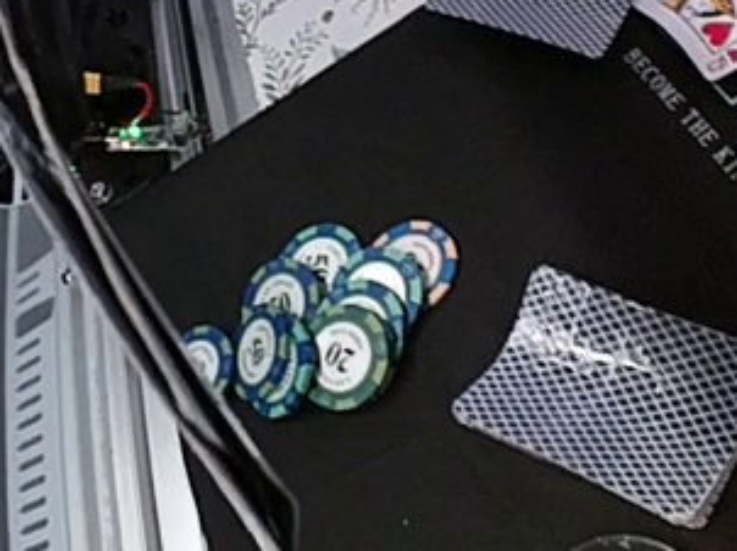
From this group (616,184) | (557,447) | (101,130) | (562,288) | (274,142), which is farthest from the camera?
(101,130)

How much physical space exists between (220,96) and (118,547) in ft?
0.77

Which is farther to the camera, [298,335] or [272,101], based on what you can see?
[272,101]

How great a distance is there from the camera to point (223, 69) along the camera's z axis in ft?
1.43

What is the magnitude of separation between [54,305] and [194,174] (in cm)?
10.4

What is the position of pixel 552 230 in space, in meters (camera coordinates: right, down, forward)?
(0.068, -0.016, 0.301)

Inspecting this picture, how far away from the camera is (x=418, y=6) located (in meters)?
0.39

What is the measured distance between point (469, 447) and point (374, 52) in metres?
0.19

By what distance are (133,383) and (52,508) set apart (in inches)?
2.73

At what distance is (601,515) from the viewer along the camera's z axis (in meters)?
0.25

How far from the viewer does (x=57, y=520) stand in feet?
1.12

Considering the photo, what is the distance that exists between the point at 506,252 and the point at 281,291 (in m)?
0.09

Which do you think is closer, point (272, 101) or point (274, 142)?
point (274, 142)

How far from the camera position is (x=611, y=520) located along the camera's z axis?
24.5cm

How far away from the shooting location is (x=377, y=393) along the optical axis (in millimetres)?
299

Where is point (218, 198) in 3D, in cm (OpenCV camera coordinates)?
(-6.9, -3.5, 37.5)

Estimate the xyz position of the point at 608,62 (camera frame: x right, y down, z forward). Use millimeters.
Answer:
(98, -85, 321)

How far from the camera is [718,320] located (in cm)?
25.7

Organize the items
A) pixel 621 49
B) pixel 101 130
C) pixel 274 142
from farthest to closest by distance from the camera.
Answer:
pixel 101 130, pixel 274 142, pixel 621 49

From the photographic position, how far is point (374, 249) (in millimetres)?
322

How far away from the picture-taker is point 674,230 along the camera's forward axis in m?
0.28

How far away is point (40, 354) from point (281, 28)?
214 mm

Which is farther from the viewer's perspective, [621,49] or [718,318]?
[621,49]
